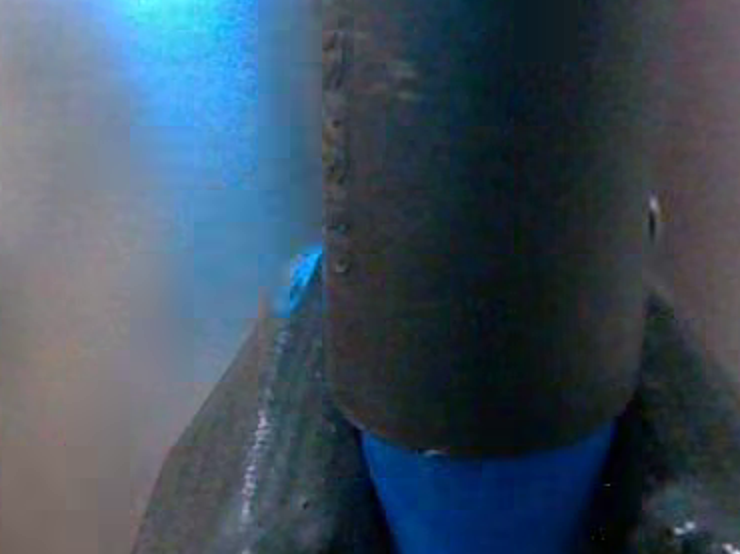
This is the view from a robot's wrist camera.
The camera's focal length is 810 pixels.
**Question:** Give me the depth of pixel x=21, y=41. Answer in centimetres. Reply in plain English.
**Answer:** Relative to the camera, pixel x=21, y=41 sits at a depth of 23.2cm.

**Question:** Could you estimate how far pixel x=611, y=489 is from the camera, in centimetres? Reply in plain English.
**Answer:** The camera sees pixel x=611, y=489 at a depth of 6.3cm.

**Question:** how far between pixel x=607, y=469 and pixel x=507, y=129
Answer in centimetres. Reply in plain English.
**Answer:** Taking depth into account, pixel x=607, y=469 and pixel x=507, y=129 are 2.9cm apart.

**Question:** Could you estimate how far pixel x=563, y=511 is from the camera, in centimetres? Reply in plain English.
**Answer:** The camera sees pixel x=563, y=511 at a depth of 6.0cm.

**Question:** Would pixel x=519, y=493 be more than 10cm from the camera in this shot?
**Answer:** nope

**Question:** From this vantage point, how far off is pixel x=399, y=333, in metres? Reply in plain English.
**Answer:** Seen from the camera, pixel x=399, y=333 lies at a depth of 0.055m.

